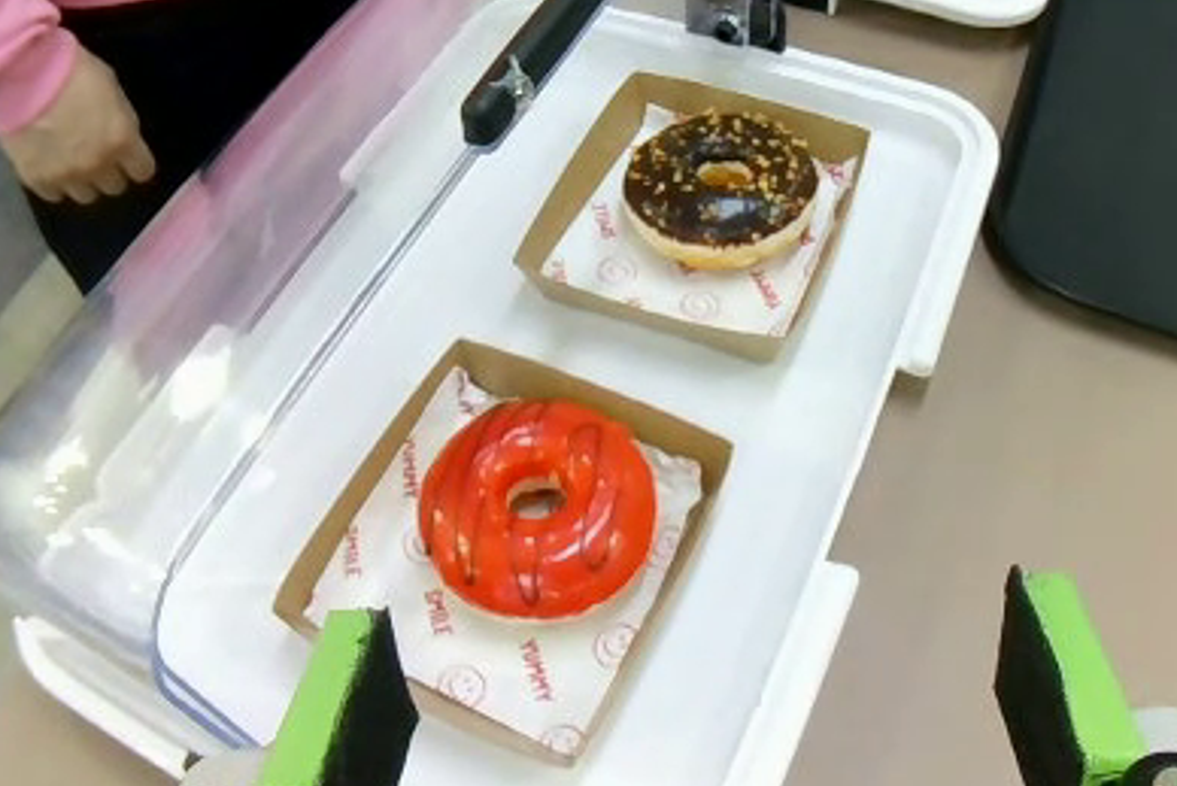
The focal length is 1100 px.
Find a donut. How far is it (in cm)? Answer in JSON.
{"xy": [538, 499], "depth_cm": 42.6}
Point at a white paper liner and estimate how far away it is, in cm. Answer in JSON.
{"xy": [538, 678], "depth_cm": 40.3}
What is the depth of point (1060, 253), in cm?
52.8
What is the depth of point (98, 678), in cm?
38.7
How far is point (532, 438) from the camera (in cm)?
42.5
